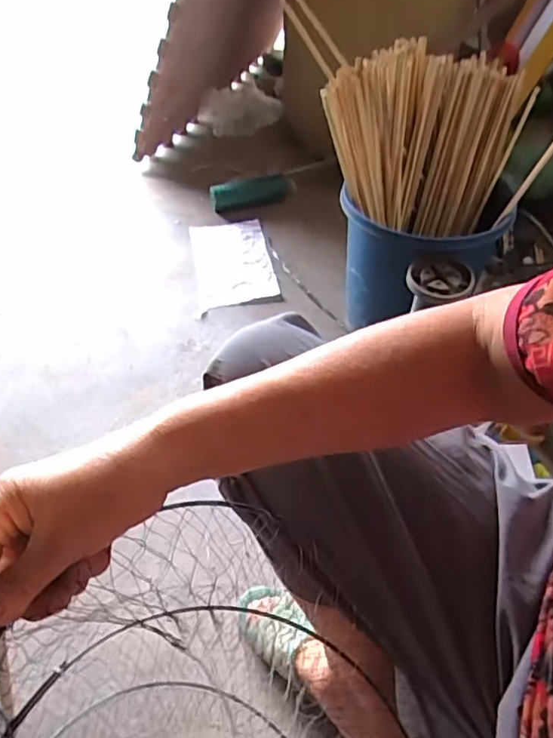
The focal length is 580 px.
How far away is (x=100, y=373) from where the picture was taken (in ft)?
3.240

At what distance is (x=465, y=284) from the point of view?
783 mm

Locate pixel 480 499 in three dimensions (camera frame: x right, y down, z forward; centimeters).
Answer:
(14.8, 9.5, 43.3)

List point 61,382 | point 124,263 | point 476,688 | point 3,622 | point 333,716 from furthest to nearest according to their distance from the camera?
point 124,263
point 61,382
point 333,716
point 476,688
point 3,622

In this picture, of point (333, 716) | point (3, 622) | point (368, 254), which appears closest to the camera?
point (3, 622)

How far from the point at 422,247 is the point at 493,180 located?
21.2 centimetres

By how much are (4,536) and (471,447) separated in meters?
0.330

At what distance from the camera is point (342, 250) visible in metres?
1.191

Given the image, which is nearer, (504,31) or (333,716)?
(333,716)

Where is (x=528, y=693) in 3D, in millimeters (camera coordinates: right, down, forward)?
(153, 197, 365)

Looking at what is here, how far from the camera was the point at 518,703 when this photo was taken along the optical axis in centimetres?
36.9

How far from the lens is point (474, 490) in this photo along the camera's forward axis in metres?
0.433

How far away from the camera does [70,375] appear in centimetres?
98.5

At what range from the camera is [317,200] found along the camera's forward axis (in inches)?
51.58

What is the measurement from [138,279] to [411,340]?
895mm

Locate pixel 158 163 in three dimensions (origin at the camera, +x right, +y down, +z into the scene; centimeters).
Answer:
(-30.3, -52.8, 146.7)

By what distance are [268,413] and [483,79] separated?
77.3cm

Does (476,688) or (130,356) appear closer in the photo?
(476,688)

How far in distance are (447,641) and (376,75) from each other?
2.433 feet

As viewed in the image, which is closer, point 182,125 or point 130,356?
point 130,356

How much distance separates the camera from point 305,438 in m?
0.346

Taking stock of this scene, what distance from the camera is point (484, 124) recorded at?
2.959 ft

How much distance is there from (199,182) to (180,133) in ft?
0.619
